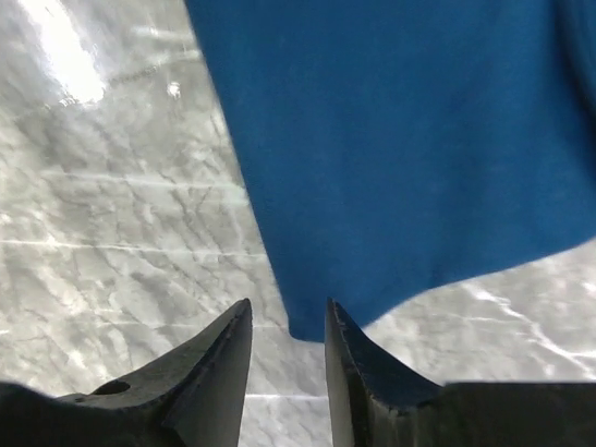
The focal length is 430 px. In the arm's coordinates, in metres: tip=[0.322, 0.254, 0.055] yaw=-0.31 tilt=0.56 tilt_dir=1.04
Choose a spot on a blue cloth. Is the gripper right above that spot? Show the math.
Blue cloth: pixel (427, 144)
Where the gripper would land: (278, 274)
Gap right in the picture ~ 0.060 m
Gap up in the picture ~ 0.054 m
Picture right, in the arm's axes = (cos(yaw), sin(yaw)) = (cos(-0.31), sin(-0.31)) = (0.952, -0.305)
Picture up, in the arm's axes = (-sin(yaw), cos(yaw)) = (0.305, 0.952)
Move = gap right * picture right + gap up * picture up = 0.060 * (0.952, -0.305) + 0.054 * (0.305, 0.952) = (0.074, 0.033) m
New position = tip + move = (0.322, 0.254) + (0.074, 0.033) = (0.396, 0.287) m
Length of the move = sqrt(0.074**2 + 0.033**2) = 0.081 m
Lined up (within 0.02 m)? 0.081 >= 0.02, so no
